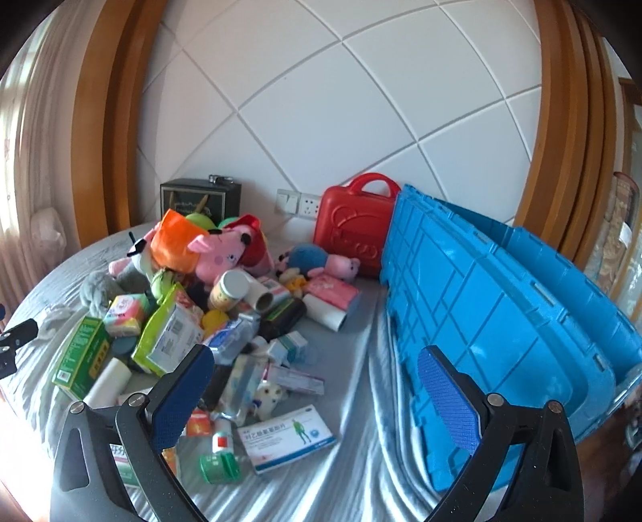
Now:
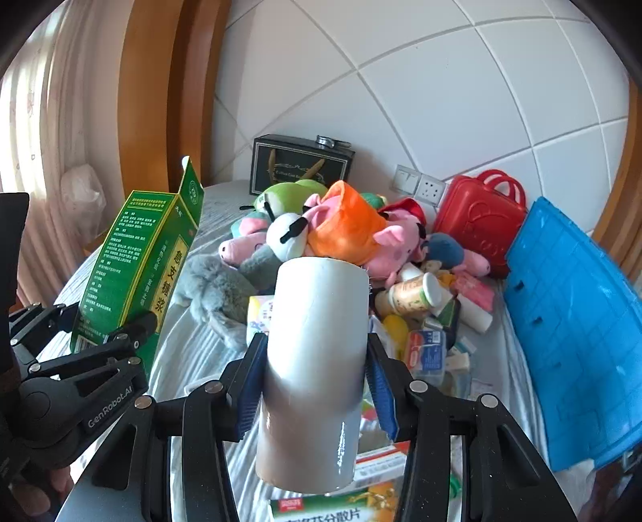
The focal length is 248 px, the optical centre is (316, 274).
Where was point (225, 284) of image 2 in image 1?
[103, 287]
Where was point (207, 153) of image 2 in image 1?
[134, 199]
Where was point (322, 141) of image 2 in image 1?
[211, 180]
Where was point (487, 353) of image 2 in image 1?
[338, 350]
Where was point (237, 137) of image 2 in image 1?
[156, 183]
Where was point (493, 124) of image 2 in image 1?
[366, 130]
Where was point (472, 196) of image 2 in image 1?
[334, 202]
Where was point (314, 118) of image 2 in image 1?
[208, 160]
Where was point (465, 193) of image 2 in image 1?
[328, 201]
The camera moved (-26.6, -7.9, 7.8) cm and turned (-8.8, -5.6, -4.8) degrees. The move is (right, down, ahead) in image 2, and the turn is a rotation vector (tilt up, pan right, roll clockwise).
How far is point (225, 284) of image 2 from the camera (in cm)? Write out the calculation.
Match in image 1: (103, 287)
Lens distortion: too large to triangulate
Depth ≈ 31.9 cm
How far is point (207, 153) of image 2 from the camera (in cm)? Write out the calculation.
Match in image 1: (134, 199)
Lens distortion: too large to triangulate
Depth ≈ 70.4 cm
